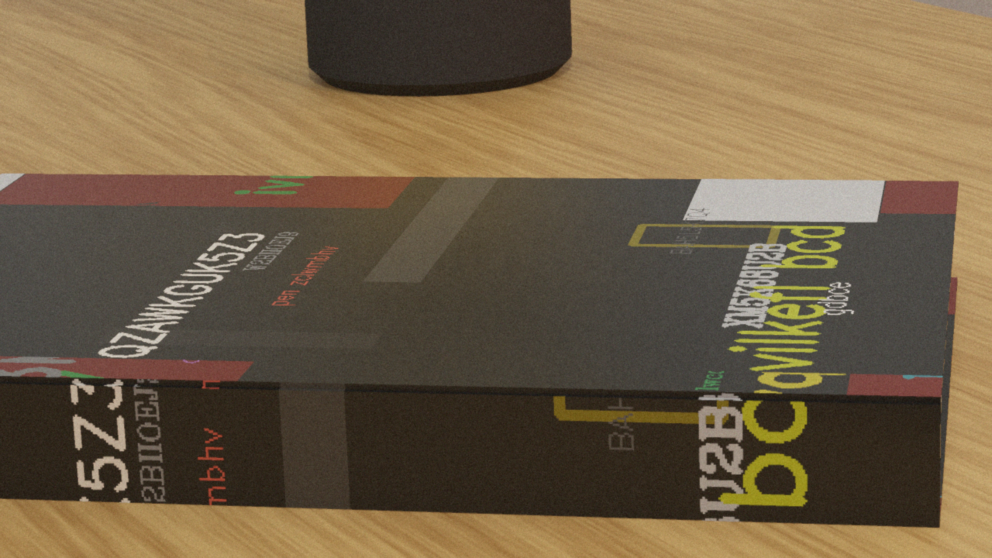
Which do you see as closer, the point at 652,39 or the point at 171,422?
the point at 171,422

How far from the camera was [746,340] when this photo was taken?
0.442 meters

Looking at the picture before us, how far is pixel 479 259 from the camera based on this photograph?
49.6 cm

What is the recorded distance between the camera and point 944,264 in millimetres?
481

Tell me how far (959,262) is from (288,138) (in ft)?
0.664

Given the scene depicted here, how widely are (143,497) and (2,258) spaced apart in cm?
8.8

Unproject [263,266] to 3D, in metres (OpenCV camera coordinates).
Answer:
(-0.042, -0.002, 0.497)

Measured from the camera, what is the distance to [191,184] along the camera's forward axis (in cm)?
56.0

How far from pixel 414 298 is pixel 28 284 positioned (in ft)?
0.237

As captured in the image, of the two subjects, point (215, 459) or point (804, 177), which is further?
point (804, 177)

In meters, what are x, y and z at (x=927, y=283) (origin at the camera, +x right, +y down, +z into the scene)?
(0.074, 0.001, 0.470)

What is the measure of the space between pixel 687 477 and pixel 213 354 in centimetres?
8.2

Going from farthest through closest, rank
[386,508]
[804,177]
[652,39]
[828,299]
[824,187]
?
[652,39], [804,177], [824,187], [828,299], [386,508]

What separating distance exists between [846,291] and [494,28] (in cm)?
27.9

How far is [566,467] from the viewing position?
1.391ft

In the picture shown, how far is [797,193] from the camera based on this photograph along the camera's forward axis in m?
0.534

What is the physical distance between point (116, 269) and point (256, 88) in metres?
0.261

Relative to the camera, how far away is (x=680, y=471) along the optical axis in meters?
0.421

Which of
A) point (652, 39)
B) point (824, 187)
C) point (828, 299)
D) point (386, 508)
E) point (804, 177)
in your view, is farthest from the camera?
point (652, 39)

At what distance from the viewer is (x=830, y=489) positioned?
16.43 inches

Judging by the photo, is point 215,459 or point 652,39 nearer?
point 215,459

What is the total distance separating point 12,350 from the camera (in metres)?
0.452

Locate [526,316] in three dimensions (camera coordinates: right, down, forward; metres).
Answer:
(0.005, 0.006, 0.460)
